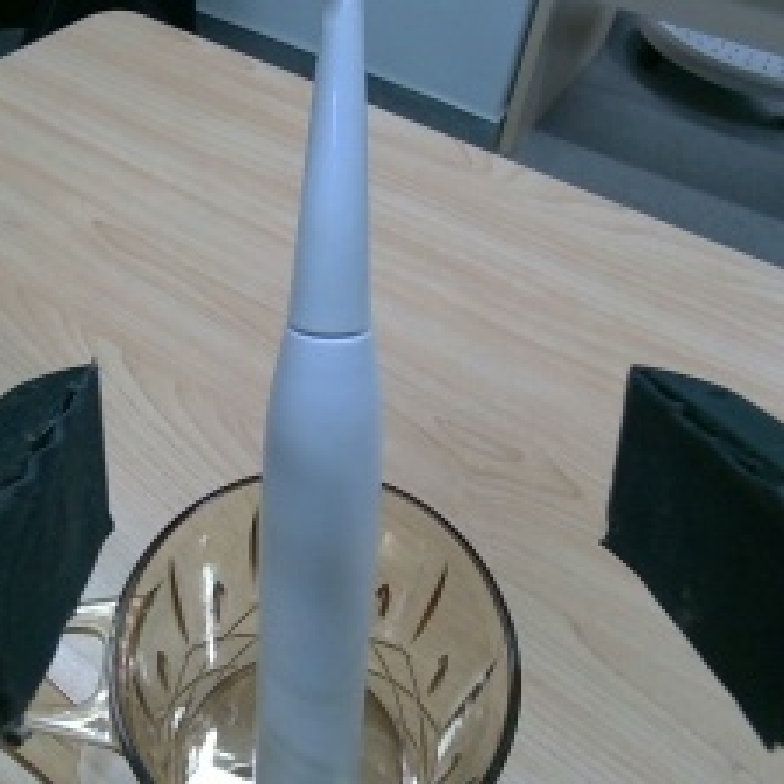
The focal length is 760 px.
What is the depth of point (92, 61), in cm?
47.6
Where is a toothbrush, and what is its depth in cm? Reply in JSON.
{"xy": [320, 460], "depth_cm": 13.8}
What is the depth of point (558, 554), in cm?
26.9
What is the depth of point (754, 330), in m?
0.35
